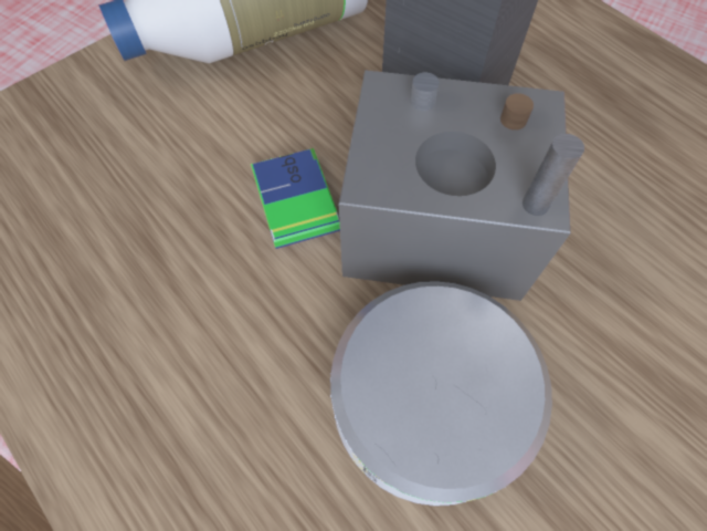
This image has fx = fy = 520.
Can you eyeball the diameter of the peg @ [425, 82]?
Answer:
11 mm
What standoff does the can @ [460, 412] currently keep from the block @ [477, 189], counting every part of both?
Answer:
11 mm
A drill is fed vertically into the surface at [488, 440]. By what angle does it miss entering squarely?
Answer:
0°
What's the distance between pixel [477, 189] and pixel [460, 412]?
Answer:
89 mm
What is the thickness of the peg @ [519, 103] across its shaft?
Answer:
11 mm
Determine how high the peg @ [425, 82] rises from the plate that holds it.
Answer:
11 mm
